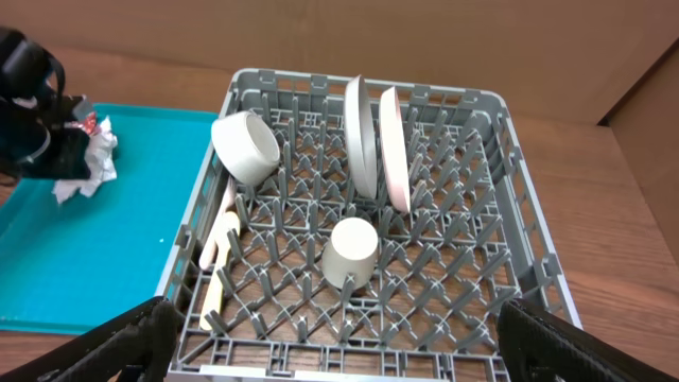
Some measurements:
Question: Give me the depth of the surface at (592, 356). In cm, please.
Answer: 6.2

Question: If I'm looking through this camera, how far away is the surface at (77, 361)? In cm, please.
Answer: 6.1

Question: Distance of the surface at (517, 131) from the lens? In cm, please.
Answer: 72.8

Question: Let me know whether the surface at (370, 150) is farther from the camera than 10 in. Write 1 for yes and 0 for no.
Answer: 1

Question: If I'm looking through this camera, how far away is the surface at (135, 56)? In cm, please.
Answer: 77.8

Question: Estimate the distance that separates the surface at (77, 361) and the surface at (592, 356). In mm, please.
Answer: 93

